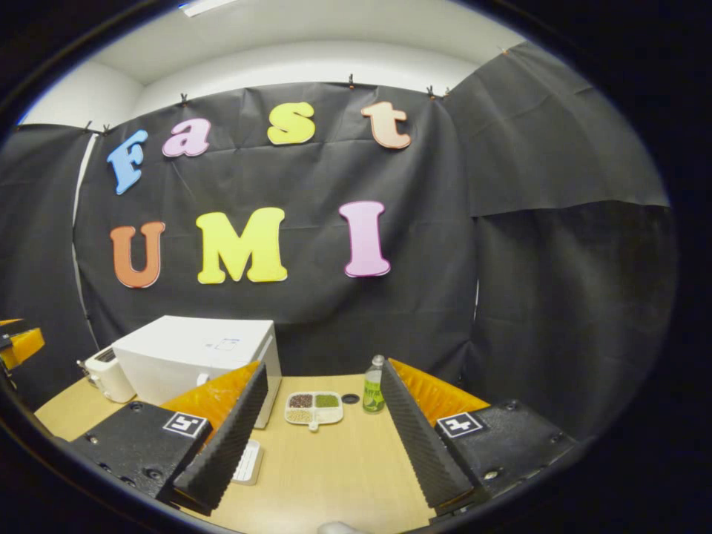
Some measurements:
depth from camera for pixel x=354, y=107 Around 81.4 cm
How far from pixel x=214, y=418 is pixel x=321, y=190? Around 86.6 cm
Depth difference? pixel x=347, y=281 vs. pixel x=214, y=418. Around 77.8 cm
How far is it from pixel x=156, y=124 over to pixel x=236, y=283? Around 102.1 cm
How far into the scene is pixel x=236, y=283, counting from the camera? Around 80.1 cm
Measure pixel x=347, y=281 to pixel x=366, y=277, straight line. Around 6.9 cm
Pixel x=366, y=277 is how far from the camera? Around 85.8 cm
